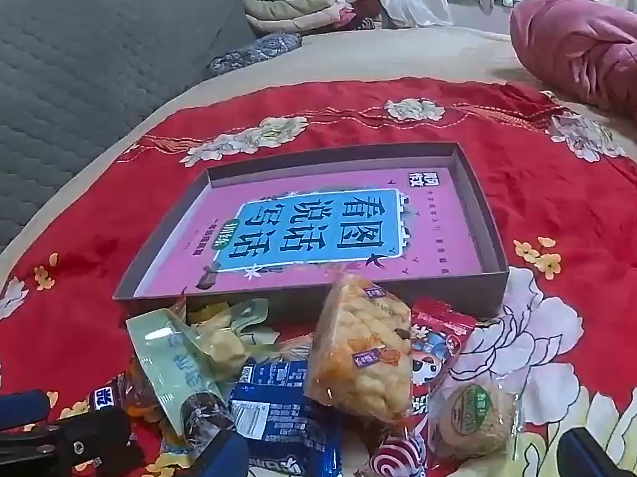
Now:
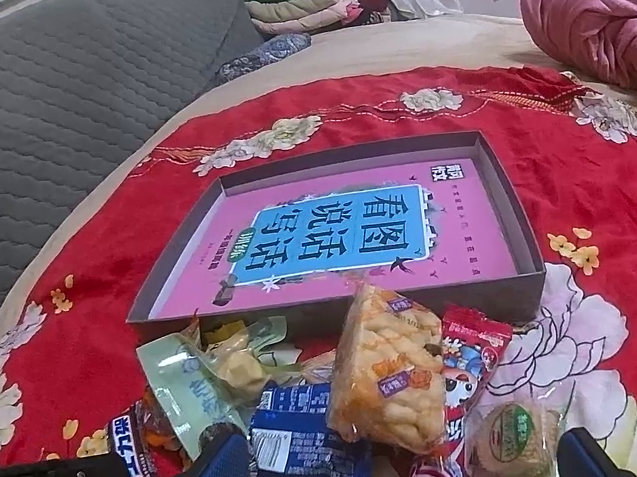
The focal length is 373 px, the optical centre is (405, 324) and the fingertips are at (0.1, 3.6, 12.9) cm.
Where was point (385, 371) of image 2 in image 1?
[359, 347]
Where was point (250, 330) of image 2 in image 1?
[233, 310]
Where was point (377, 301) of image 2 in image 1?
[355, 287]
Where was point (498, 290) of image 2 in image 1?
[464, 287]
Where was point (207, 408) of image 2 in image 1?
[190, 381]
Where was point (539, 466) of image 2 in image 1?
[496, 441]
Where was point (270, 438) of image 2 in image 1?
[249, 409]
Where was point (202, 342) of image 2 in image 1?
[187, 320]
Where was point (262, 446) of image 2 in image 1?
[241, 416]
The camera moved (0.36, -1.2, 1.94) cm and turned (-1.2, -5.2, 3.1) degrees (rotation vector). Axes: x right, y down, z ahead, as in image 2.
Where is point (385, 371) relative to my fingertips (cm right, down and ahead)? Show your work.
Same point in image 1: (359, 347)
Lens distortion: small
Without the rotation = (359, 347) rotated by (1.2, 5.2, -3.1) degrees = (394, 341)
Disparity in y = 341 - 371 = -30 px
Pixels from centre = 341 - 324 = 17 px
Depth = (focal length × move down - pixels from centre × move ahead) / disparity = (373 × (-1.2) - 17 × 1.94) / (-30) = (-447.6 - 32.98) / (-30) = -480.58 / (-30) = 16.0 cm
Right of the camera = (x - centre x) × depth / focal length = (385 - 405) × 16.0 / 373 = -0.9 cm
Down from the camera = (y - centre y) × depth / focal length = (371 - 324) × 16.0 / 373 = 2.0 cm
From the fingertips = (right, down, depth) - fingertips = (-0.9, 2.0, 16.0) - (0.1, 3.6, 12.9) = (-1.0, -1.6, 3.1) cm
Between the fingers? no
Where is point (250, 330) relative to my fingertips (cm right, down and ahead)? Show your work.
Same point in image 1: (233, 310)
Lens distortion: too large to triangulate
Estimated depth ≈ 21.8 cm
Right of the camera ≈ -9.7 cm
Down from the camera ≈ 0.3 cm
From the fingertips = (right, down, depth) - fingertips = (-9.7, 0.3, 21.8) - (0.1, 3.6, 12.9) = (-9.8, -3.3, 8.9) cm
Between the fingers? no
